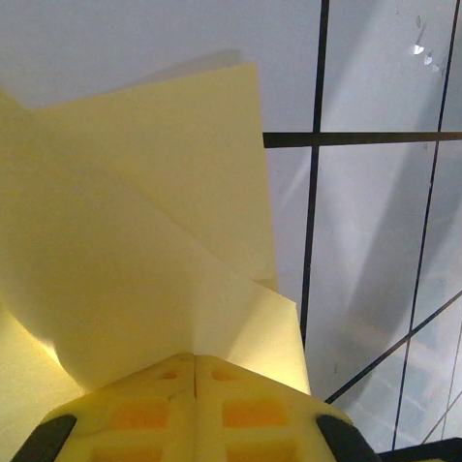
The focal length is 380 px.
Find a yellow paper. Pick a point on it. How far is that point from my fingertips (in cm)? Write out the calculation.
Where the fingertips would meet: pixel (189, 374), depth ≈ 9.4 cm
Yellow paper: pixel (96, 271), depth ≈ 7.2 cm
Forward = object depth - fingertip depth = 7.2 - 9.4 = -2.2 cm
Right of the fingertips ≈ -1.8 cm
Down from the fingertips ≈ -2.7 cm
Total distance = √(forward² + right² + down²) = √((-2.2)² + (-1.8)² + (-2.7)²) = 3.9 cm
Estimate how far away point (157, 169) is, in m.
0.08
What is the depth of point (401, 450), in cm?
13.6
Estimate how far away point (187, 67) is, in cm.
7.8
